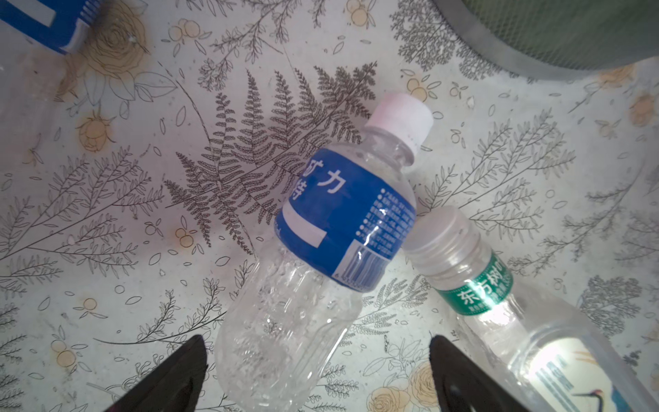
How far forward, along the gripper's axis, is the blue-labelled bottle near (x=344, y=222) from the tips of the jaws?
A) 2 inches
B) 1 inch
B)
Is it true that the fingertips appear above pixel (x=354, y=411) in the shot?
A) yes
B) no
A)
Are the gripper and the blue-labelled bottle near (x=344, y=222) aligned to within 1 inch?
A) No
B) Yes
A)
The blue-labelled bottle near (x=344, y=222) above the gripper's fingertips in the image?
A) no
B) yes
B)
